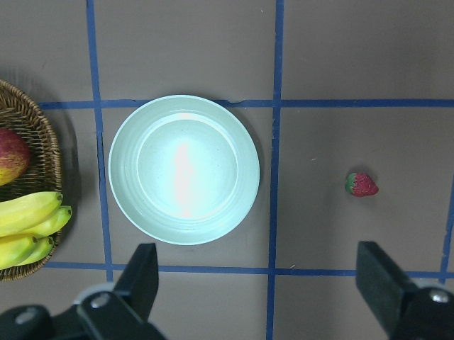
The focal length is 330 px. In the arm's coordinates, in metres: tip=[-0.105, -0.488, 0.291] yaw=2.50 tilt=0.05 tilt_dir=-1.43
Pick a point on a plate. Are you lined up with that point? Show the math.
Plate: pixel (185, 171)
Where the gripper would land: (254, 163)
Gap right in the image ≈ -0.092 m
Gap up in the image ≈ -0.012 m
Image right, in the arm's axes = (cos(yaw), sin(yaw)) = (cos(2.50), sin(2.50)) = (-0.801, 0.598)
Image up, in the arm's axes = (-sin(yaw), cos(yaw)) = (-0.598, -0.801)
Move = gap right × image right + gap up × image up = -0.092 × (-0.801, 0.598) + (-0.012) × (-0.598, -0.801) = (0.081, -0.045) m
Target = tip + move = (-0.105, -0.488) + (0.081, -0.045) = (-0.024, -0.533) m
Distance to move = √(0.081² + (-0.045)²) = 0.093 m
Lined up (within 0.02 m)? 0.093 ≥ 0.02, so no
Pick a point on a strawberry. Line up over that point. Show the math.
Strawberry: pixel (360, 184)
Where the gripper would land: (254, 163)
Gap right in the image ≈ 0.131 m
Gap up in the image ≈ -0.027 m
Image right, in the arm's axes = (cos(yaw), sin(yaw)) = (cos(2.50), sin(2.50)) = (-0.801, 0.598)
Image up, in the arm's axes = (-sin(yaw), cos(yaw)) = (-0.598, -0.801)
Move = gap right × image right + gap up × image up = 0.131 × (-0.801, 0.598) + (-0.027) × (-0.598, -0.801) = (-0.089, 0.100) m
Target = tip + move = (-0.105, -0.488) + (-0.089, 0.100) = (-0.194, -0.388) m
Distance to move = √((-0.089)² + 0.100²) = 0.134 m
Lined up to begin with (within 0.02 m)? 0.134 ≥ 0.02, so no
